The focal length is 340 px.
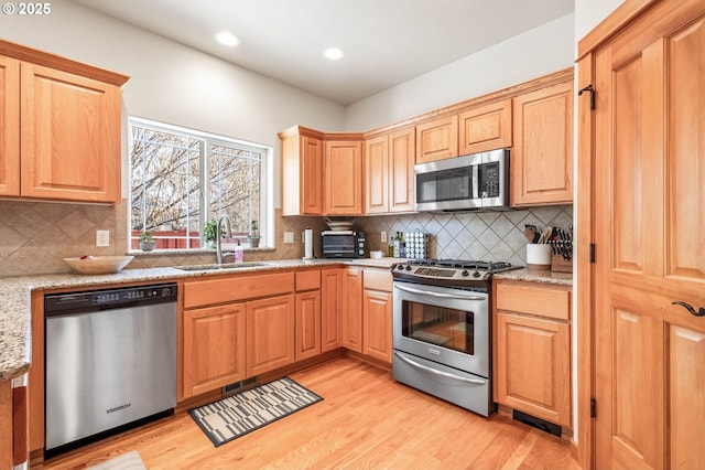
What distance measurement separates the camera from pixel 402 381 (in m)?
2.67

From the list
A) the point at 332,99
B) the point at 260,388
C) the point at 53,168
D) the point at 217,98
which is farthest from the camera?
the point at 332,99

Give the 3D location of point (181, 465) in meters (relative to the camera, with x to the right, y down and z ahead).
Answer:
(-0.89, 1.19, 1.74)

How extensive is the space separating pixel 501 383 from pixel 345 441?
1062 mm

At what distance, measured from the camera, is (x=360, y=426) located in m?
2.10

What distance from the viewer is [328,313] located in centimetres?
313

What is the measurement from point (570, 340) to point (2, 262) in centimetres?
343

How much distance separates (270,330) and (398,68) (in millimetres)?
2726

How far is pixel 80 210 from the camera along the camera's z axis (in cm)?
235

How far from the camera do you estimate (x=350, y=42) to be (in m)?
2.86

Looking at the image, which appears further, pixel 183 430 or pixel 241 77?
pixel 241 77

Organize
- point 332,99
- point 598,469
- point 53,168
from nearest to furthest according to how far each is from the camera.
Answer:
point 598,469 → point 53,168 → point 332,99

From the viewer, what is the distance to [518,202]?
2412 millimetres

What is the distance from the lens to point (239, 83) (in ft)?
10.6

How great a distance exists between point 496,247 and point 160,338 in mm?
2590

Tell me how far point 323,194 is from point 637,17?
2.66 metres

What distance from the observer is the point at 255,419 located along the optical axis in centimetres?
216

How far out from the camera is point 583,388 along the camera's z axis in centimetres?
171

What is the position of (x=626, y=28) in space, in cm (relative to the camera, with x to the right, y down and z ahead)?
(119, -90, 146)

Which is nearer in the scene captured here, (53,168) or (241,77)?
(53,168)

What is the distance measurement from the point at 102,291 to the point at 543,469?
2.56 meters

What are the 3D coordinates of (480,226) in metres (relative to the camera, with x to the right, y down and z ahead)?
(1.12, -0.07, 2.94)

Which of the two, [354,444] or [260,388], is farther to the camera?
[260,388]
